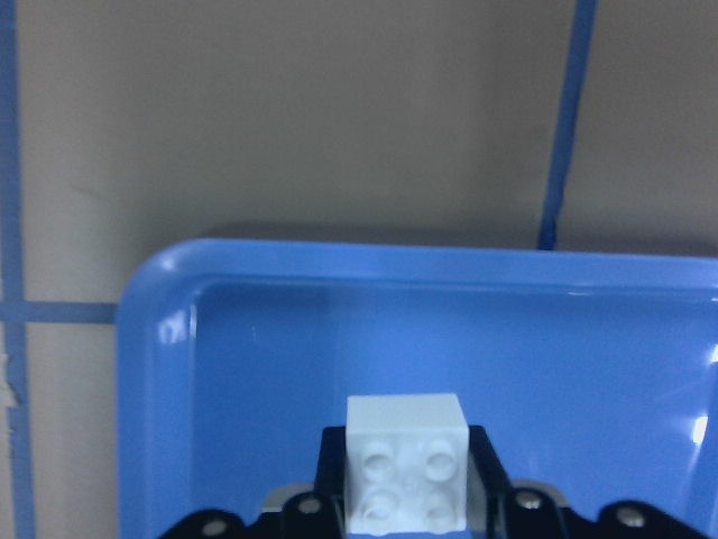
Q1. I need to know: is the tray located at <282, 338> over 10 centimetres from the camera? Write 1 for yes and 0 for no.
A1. 1

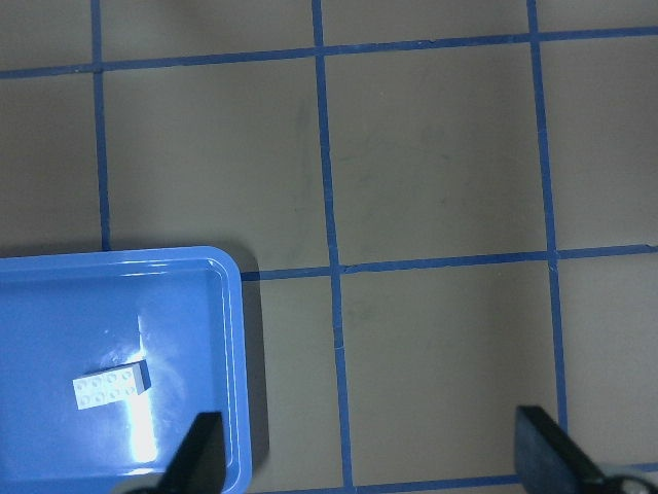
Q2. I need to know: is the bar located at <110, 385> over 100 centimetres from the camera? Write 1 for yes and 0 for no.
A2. 0

